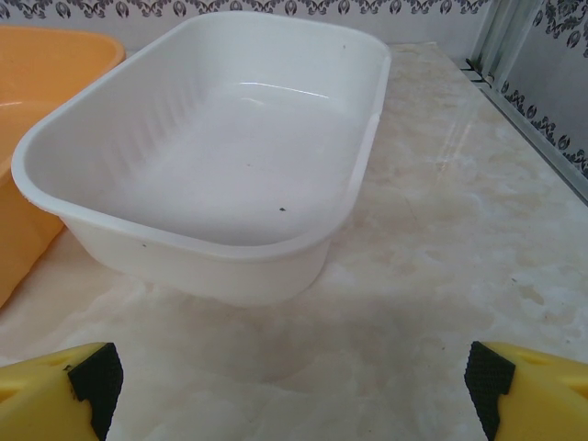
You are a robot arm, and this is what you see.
### To reach the orange container at (48,64), how far do I go left or right, up or down, forward or back?
(A) 195 mm left; 63 mm down; 244 mm forward (B) 195 mm left; 63 mm up; 244 mm forward (C) 195 mm right; 63 mm down; 244 mm forward (D) 195 mm right; 63 mm up; 244 mm forward
B

### gripper to the white container at (205,169): go left or go right?
(A) left (B) right
A

### Could you estimate how far the white container at (205,169) is from the camera?
(A) 262 mm (B) 400 mm (C) 171 mm
A

